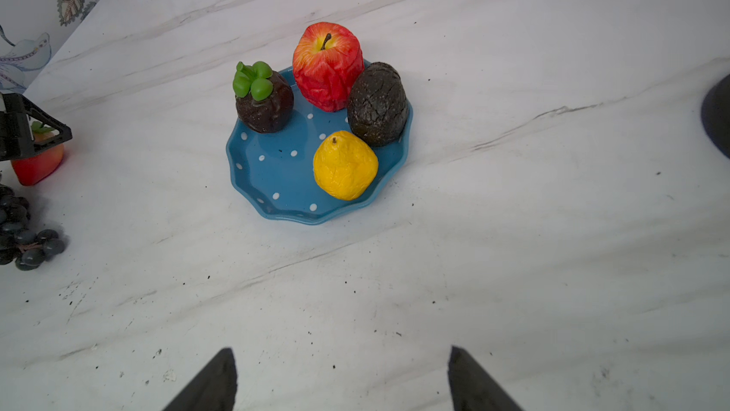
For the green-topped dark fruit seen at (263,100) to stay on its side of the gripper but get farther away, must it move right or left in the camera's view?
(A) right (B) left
B
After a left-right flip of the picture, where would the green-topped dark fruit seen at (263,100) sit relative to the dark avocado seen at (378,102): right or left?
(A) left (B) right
B
